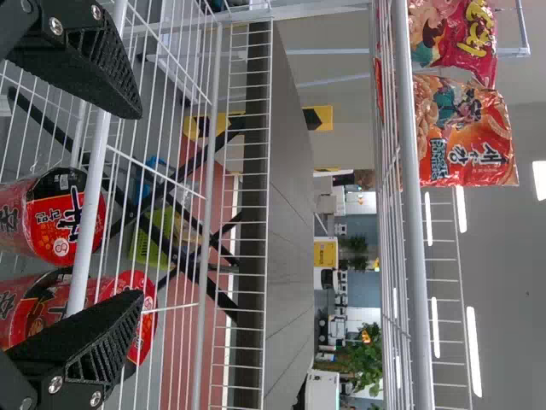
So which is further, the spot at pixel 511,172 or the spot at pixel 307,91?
spot at pixel 307,91
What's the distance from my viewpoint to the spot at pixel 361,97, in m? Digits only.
1.61
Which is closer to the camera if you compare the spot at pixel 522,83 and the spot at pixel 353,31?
spot at pixel 522,83
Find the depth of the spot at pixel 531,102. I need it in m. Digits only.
1.44
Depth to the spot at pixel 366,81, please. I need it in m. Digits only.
1.62
